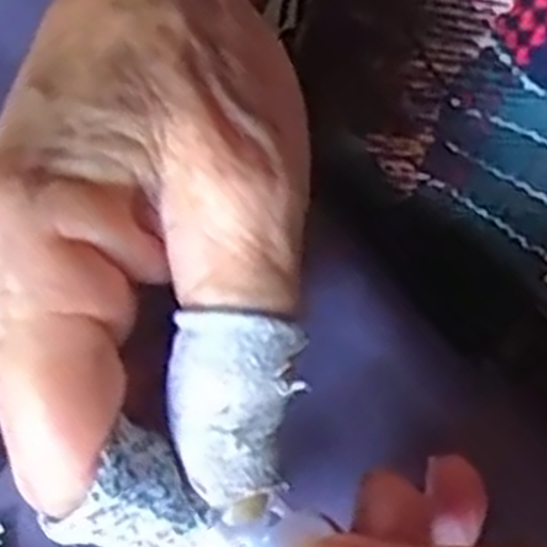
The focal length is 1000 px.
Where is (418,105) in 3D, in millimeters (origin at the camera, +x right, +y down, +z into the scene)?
(34, -39, 246)

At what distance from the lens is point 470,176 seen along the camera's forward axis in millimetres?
253

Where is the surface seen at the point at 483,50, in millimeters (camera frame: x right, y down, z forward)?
(45, -48, 229)

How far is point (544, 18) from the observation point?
0.710ft

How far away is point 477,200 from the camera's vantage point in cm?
25.8

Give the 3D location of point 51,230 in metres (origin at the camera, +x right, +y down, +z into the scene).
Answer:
(-0.035, -0.007, 0.159)

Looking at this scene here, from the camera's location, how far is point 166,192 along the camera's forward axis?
0.172m

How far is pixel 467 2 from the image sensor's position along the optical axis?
9.17 inches

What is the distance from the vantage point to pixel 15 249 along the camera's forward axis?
15.7 centimetres

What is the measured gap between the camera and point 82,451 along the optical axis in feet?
0.520

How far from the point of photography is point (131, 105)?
6.68 inches

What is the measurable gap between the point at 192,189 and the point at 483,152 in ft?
0.327

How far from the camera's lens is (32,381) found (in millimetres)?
157

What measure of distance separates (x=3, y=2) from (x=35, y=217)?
140mm
